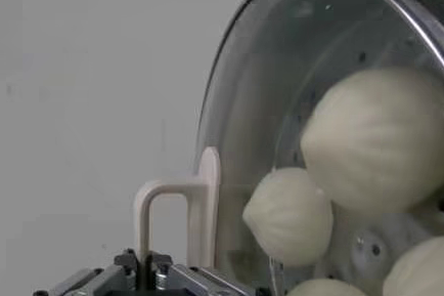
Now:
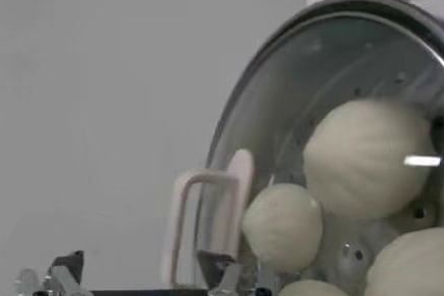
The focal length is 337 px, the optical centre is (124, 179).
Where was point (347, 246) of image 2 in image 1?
[360, 242]
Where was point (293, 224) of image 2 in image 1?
[299, 216]
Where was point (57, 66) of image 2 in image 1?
[40, 58]
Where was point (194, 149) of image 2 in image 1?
[195, 129]
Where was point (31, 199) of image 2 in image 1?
[30, 200]
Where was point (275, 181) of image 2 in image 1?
[278, 166]
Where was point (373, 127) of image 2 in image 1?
[382, 105]
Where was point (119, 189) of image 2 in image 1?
[119, 181]
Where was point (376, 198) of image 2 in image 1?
[390, 190]
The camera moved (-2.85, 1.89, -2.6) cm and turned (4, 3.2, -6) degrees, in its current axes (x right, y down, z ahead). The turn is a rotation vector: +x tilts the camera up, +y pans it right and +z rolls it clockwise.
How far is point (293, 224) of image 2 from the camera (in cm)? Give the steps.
Same point in image 1: (299, 216)
Lens distortion: small
Without the rotation = (299, 216) rotated by (-4, -3.2, 6) degrees = (272, 256)
Shift in y = 256 − 224 = 32 px
Pixels from centre = 256 − 179 = 77 px
Depth = (focal length × move down − pixels from centre × move ahead) ÷ shift = (337 × 1.89 − 77 × (-2.6)) ÷ 32 = (636.93 − (-200.2)) ÷ 32 = 837.13 ÷ 32 = 26.2 cm
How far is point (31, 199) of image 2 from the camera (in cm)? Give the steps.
Same point in image 1: (30, 200)
Lens distortion: small
Without the rotation = (30, 200) rotated by (-4, -3.2, 6) degrees = (6, 213)
Shift in x = 6 − 31 = -25 px
Pixels from centre = 6 − 124 = -118 px
Depth = (focal length × move right − pixels from centre × move ahead) ÷ shift = (337 × (-2.85) − (-118) × (-2.6)) ÷ (-25) = (-960.45 − 306.8) ÷ (-25) = -1267.25 ÷ (-25) = 50.7 cm
